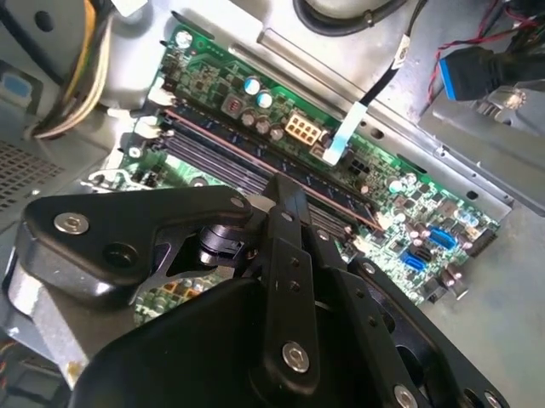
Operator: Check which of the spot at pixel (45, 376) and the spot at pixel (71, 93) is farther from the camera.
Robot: the spot at pixel (45, 376)
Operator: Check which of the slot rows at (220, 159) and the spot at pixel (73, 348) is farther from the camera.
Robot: the slot rows at (220, 159)
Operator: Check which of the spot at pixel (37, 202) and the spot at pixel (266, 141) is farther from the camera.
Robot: the spot at pixel (266, 141)
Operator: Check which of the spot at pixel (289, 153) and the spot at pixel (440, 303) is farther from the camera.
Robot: the spot at pixel (440, 303)
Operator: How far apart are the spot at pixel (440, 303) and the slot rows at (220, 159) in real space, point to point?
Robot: 0.193 m
